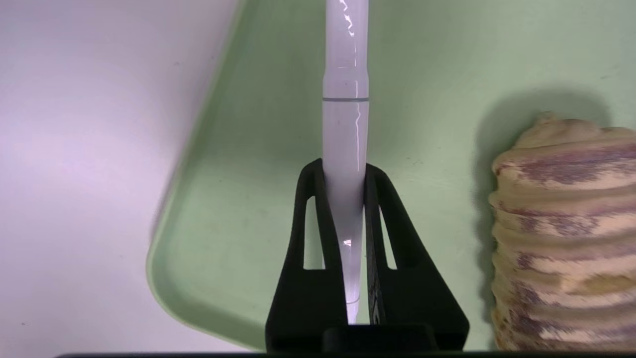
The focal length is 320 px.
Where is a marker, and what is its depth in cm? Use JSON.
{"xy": [345, 75], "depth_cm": 12.6}
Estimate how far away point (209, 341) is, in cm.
18.7
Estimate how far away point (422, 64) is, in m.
0.142
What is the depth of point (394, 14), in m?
0.136
